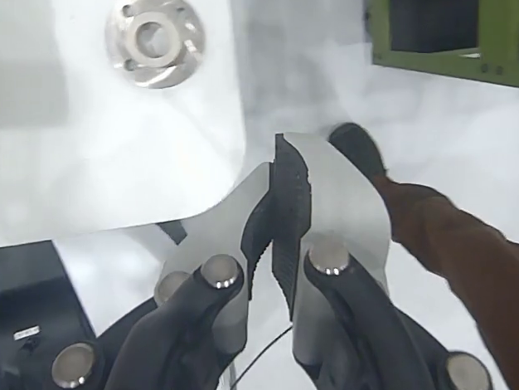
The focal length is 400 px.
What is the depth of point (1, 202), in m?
0.250
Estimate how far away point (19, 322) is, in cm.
66.5
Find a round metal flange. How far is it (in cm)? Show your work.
Position in the image: (156, 39)
Endpoints: (105, 38), (204, 38)
Apparent size = 204 - 105 = 99 px
Real size ≈ 5.6 cm
Distance = focal length · real size / apparent size = 400 · 5.6 / 99 = 22.6 cm
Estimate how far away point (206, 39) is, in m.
0.239
